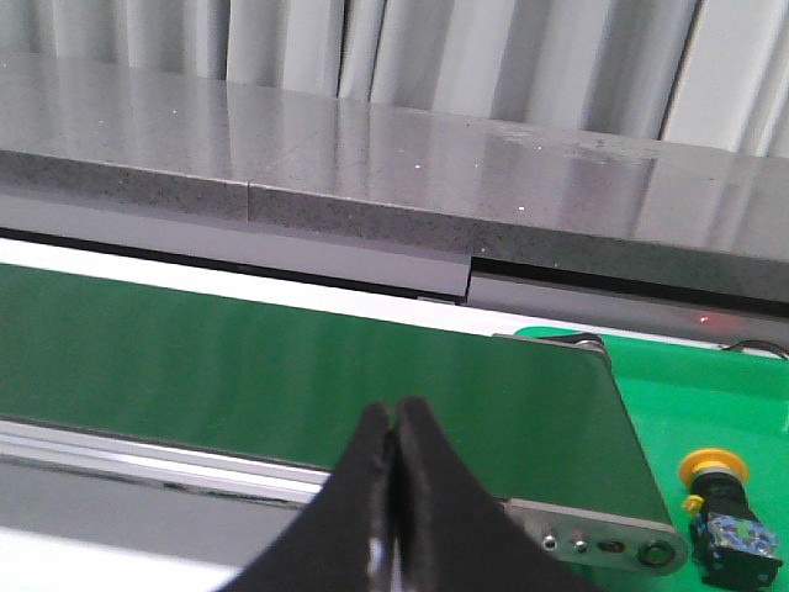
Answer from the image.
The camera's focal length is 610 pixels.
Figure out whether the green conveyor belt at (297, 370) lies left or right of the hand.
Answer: For the green conveyor belt at (297, 370), it's left.
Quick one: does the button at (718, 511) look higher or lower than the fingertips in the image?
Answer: In the image, the button at (718, 511) appears lower than the fingertips.
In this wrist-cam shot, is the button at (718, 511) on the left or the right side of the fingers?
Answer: Confirmed: right.
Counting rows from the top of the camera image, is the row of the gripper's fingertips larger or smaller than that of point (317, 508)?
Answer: The row number is smaller for the gripper's fingertips.
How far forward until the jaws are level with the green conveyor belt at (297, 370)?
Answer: Approximately 21.4 cm.
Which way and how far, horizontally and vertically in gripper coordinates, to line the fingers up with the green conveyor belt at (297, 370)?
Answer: Shift 5.9 cm to the left and 10.2 cm down.
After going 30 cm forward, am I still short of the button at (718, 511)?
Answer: No.
